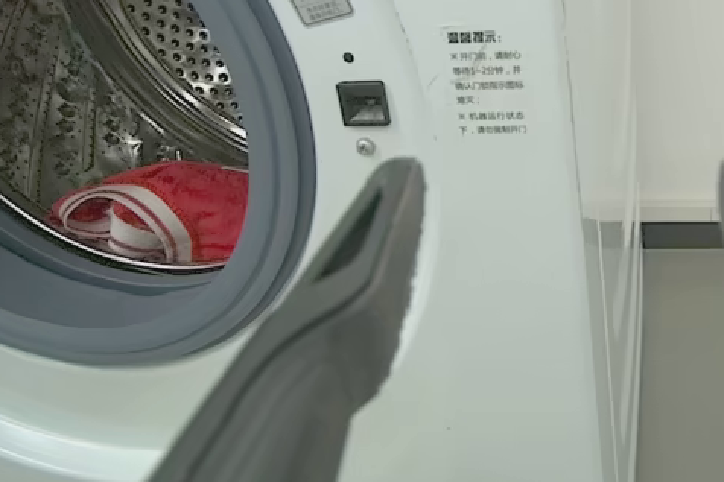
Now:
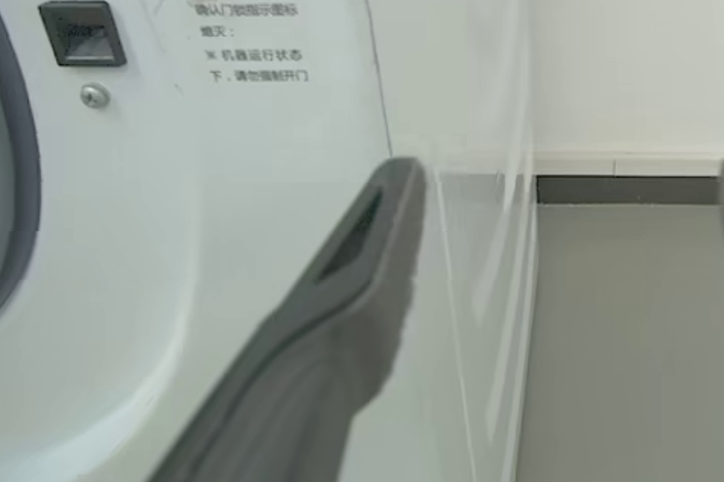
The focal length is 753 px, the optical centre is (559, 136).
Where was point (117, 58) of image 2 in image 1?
[385, 119]
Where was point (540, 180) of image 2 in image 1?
[649, 224]
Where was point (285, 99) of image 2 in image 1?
[509, 146]
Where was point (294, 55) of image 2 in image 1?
[518, 115]
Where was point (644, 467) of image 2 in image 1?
out of view
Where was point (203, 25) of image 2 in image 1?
[458, 96]
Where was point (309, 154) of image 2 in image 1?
[522, 185]
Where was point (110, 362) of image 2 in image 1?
hidden
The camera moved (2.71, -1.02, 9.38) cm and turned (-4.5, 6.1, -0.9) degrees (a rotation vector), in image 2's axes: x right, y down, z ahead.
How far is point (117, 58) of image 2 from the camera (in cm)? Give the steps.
In image 1: (385, 119)
Lens distortion: small
Corrected for the turn = (385, 119) rotated by (4.5, -6.1, 0.9) degrees = (298, 55)
Shift in x = 298 − 117 = 181 px
Pixels from centre = 298 − 559 = -261 px
Depth = (focal length × move right − pixels from centre × move ahead) ÷ shift = (753 × 2.71 − (-261) × 9.38) ÷ 181 = (2040.63 − (-2448.18)) ÷ 181 = 4488.81 ÷ 181 = 24.8 cm
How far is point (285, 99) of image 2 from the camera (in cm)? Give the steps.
In image 1: (509, 146)
Lens distortion: small
Corrected for the turn = (509, 146) rotated by (4.5, -6.1, 0.9) degrees = (428, 85)
Shift in x = 428 − 285 = 143 px
Pixels from centre = 428 − 559 = -131 px
Depth = (focal length × move right − pixels from centre × move ahead) ÷ shift = (753 × 2.71 − (-131) × 9.38) ÷ 143 = (2040.63 − (-1228.78)) ÷ 143 = 3269.41 ÷ 143 = 22.9 cm
